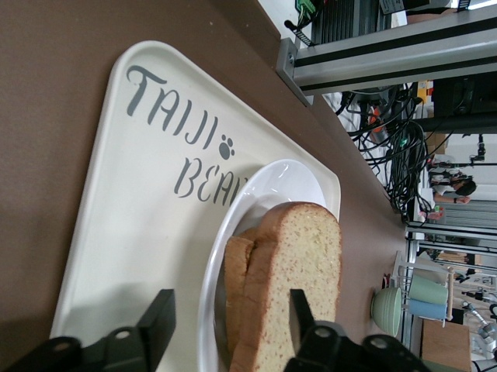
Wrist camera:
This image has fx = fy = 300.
Prompt: Along the approach vector, what's the offset from the TCP to the bread seen at x=296, y=253? (in mm) No need to be exact.
Response: 54 millimeters

Prompt: Would you say the bread seen at x=296, y=253 is left or right of the gripper?
Response: Right

Prompt: sideways offset the plate seen at x=285, y=180 vs gripper
(in mm) No need to be exact.
Response: 42 millimeters to the right

Prompt: If the end effector travels 80 millimeters straight along where it's pointed, does it stop short of the plate seen at x=285, y=180?
Response: Yep

